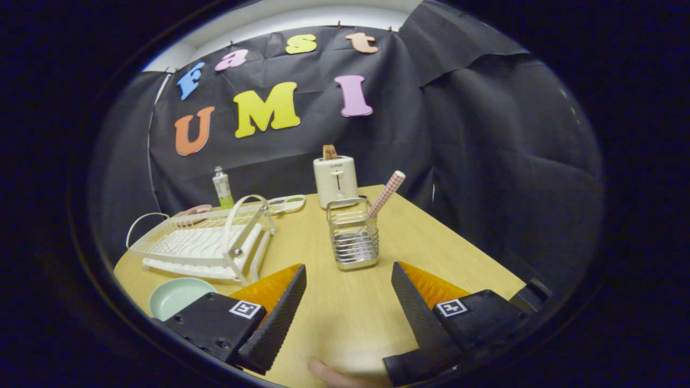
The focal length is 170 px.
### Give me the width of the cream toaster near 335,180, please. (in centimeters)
Around 11.7 cm, I'd say.

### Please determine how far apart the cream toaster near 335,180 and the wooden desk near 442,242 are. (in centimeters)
About 33.8 cm apart.

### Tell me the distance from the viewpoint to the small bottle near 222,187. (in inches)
Looks like 20.7 in.

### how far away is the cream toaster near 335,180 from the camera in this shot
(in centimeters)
Estimated at 49.6 cm.

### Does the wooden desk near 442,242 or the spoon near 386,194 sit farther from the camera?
The wooden desk is further.

